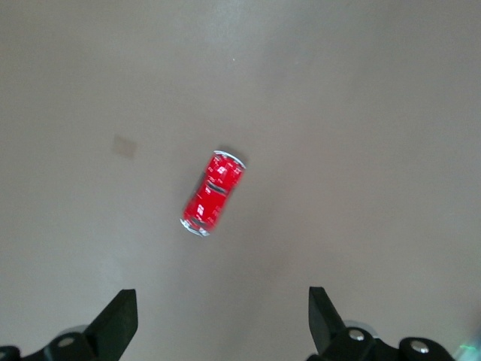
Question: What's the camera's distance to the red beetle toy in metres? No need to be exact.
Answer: 0.37m.

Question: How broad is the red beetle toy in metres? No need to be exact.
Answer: 0.04m.

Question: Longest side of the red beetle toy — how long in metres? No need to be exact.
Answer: 0.12m.

